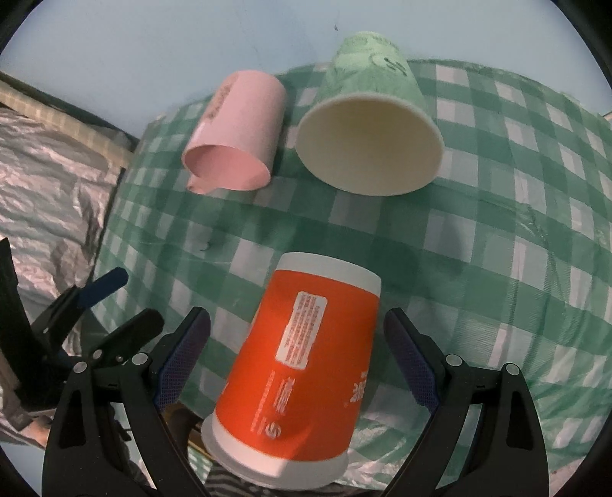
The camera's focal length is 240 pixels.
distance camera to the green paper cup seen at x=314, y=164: 144 mm.
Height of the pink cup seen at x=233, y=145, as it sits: 71 mm.
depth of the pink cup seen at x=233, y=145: 142 mm.
